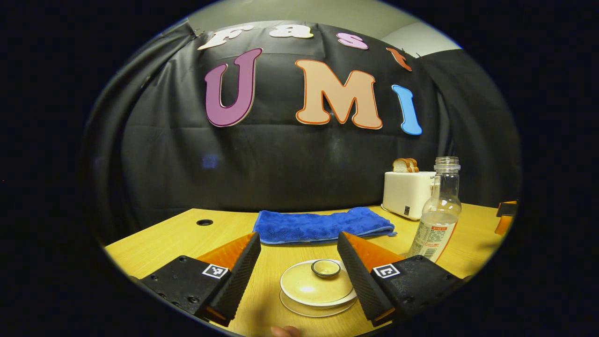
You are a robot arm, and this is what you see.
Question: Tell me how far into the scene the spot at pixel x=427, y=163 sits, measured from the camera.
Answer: roughly 52.5 cm

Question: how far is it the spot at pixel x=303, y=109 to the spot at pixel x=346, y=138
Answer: roughly 18.0 cm

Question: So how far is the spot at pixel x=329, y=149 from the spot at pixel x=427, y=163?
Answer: roughly 52.7 cm

